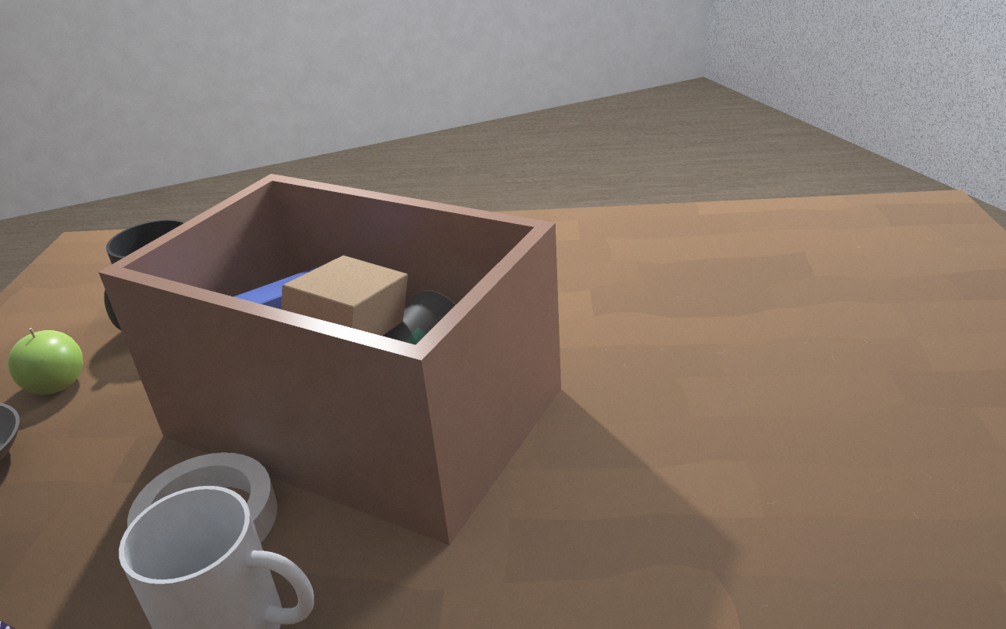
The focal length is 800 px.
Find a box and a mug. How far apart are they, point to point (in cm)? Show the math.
Box: at (350, 295), depth ~ 59.6 cm
Mug: at (194, 545), depth ~ 54.9 cm
Difference in the image plane ~ 19.8 cm
Depth difference = 59.6 - 54.9 = 4.7 cm
Total distance = sqrt(difference in the image plane**2 + depth difference**2) = sqrt(19.8**2 + 4.7**2) = 20.4 cm
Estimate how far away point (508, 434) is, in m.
0.649
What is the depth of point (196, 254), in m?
0.694
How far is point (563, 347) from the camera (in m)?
0.792
